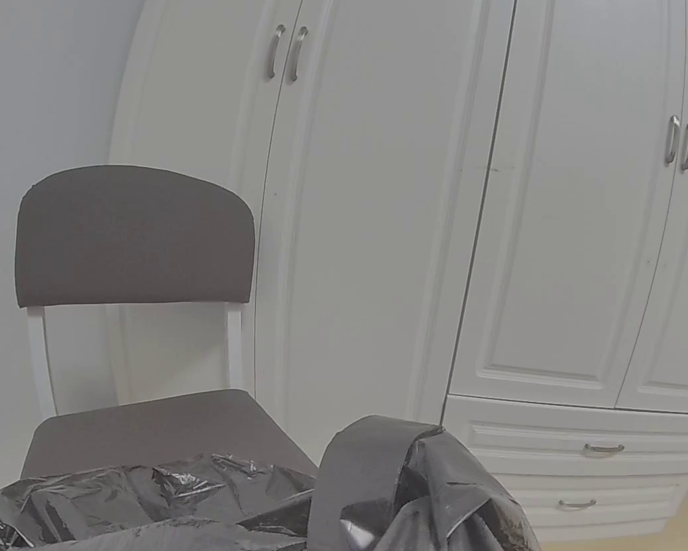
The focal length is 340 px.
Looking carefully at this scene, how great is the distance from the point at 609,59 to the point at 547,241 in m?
0.40

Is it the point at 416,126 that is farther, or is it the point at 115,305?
the point at 115,305

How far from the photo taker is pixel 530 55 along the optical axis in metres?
0.53

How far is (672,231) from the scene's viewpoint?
505 mm

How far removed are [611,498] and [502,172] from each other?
85.8 centimetres

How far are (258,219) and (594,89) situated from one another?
0.69 m

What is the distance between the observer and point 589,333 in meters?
0.57

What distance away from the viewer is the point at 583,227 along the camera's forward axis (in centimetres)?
54.9

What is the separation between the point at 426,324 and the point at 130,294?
1.668 ft

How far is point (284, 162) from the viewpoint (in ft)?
2.12

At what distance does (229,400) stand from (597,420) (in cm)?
75.6

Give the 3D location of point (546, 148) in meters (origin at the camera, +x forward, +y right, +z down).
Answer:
(0.547, 0.355, -0.246)

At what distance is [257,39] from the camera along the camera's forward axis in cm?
62.6

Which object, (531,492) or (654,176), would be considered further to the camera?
(531,492)

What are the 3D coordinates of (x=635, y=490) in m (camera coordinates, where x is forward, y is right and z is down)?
(0.570, 0.735, 0.551)

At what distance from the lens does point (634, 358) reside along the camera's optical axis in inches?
21.70

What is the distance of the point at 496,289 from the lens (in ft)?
1.96

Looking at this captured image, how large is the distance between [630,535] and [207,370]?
1246mm

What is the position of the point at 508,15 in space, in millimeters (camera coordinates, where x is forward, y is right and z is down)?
(528, 272, -506)

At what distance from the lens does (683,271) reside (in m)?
0.51

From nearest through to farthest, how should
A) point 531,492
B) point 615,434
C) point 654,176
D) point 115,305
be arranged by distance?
point 654,176, point 615,434, point 531,492, point 115,305

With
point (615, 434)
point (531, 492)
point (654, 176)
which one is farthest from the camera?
point (531, 492)
